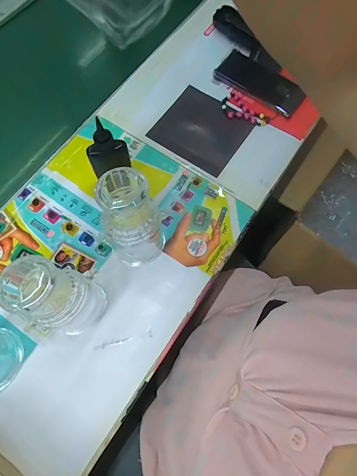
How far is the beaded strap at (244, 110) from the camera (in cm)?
54.9
